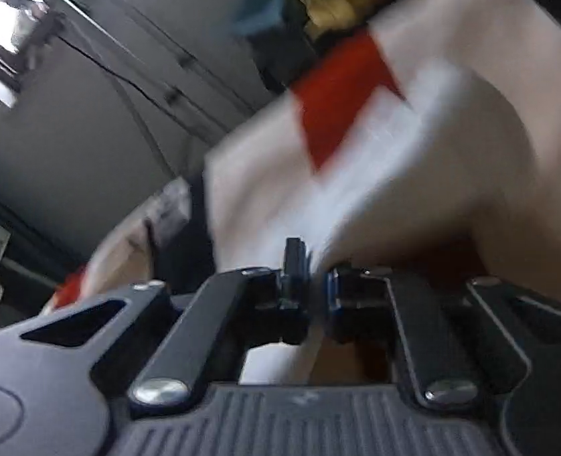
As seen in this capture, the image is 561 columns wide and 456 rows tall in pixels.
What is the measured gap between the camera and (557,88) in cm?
25.1

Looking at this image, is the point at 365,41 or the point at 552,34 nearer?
the point at 552,34

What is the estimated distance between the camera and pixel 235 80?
5.024ft

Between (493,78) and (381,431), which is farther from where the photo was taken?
(493,78)

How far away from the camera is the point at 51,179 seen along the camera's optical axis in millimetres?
1794

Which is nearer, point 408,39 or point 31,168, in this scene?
point 408,39

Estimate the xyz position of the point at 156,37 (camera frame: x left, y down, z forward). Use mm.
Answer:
(387, -569, 1410)

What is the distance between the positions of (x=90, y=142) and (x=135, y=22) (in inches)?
20.44

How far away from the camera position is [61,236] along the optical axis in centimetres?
195.3

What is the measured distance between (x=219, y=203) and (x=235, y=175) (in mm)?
30

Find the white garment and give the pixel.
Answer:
(434, 144)

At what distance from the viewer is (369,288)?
99 mm

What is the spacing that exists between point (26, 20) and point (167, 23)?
600 mm

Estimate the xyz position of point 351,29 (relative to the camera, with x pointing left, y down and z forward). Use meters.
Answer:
(-0.139, -0.387, 0.915)

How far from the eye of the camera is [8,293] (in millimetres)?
1502

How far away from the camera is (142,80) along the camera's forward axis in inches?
55.43

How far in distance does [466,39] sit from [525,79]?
6.9 centimetres

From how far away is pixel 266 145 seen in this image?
44.7 centimetres
